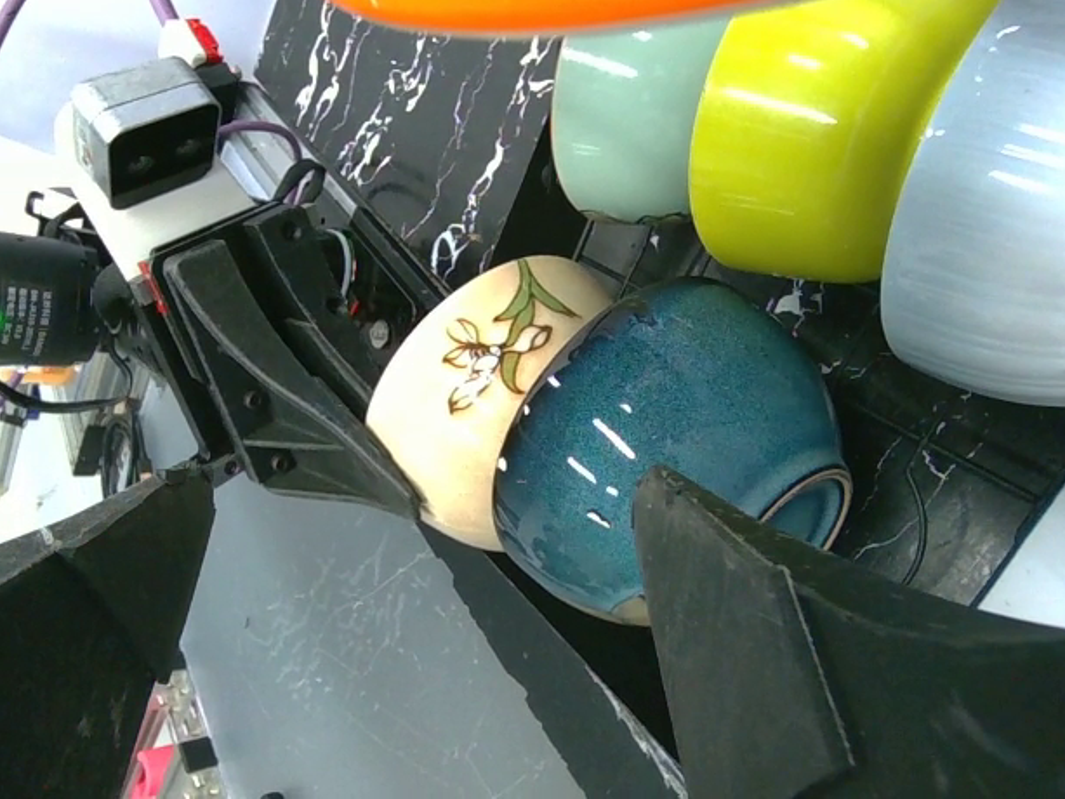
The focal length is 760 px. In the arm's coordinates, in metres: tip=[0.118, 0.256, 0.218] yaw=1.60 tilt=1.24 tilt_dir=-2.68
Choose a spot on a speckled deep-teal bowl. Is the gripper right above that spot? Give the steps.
Speckled deep-teal bowl: pixel (683, 386)
Spot straight below the gripper: (860, 489)
Offset right in the picture ~ 0.000 m
Offset up in the picture ~ 0.028 m
Picture right, in the arm's axes = (cos(yaw), sin(yaw)) = (cos(1.60), sin(1.60)) = (-0.029, 1.000)
Picture up, in the arm's axes = (-sin(yaw), cos(yaw)) = (-1.000, -0.029)
Move = offset right * picture right + offset up * picture up = 0.000 * (-0.029, 1.000) + 0.028 * (-1.000, -0.029) = (-0.028, -0.001) m
Target = tip + move = (0.118, 0.256) + (-0.028, -0.001) = (0.090, 0.255) m
Length of the move = sqrt((-0.028)**2 + (-0.001)**2) = 0.028 m
Lined up (within 0.02 m)? 0.028 >= 0.02, so no
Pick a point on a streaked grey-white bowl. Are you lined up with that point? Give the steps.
Streaked grey-white bowl: pixel (1036, 285)
Spot straight below the gripper: (860, 489)
Offset right in the picture ~ 0.084 m
Offset up in the picture ~ 0.037 m
Picture right, in the arm's axes = (cos(yaw), sin(yaw)) = (cos(1.60), sin(1.60)) = (-0.029, 1.000)
Picture up, in the arm's axes = (-sin(yaw), cos(yaw)) = (-1.000, -0.029)
Move = offset right * picture right + offset up * picture up = 0.084 * (-0.029, 1.000) + 0.037 * (-1.000, -0.029) = (-0.039, 0.083) m
Target = tip + move = (0.118, 0.256) + (-0.039, 0.083) = (0.079, 0.339) m
Length of the move = sqrt((-0.039)**2 + 0.083**2) = 0.092 m
Lined up (within 0.02 m)? 0.092 >= 0.02, so no
